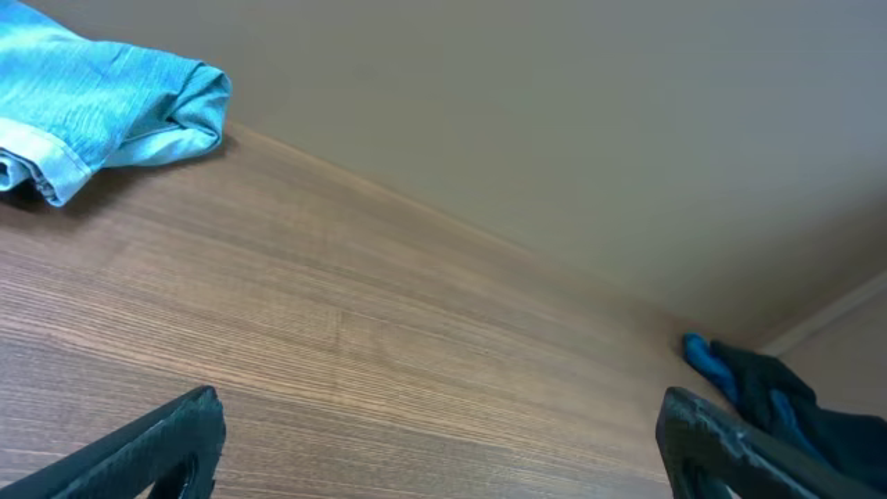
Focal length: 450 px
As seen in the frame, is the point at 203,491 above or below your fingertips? below
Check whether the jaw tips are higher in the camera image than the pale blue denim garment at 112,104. no
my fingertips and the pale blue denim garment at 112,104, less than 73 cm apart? yes
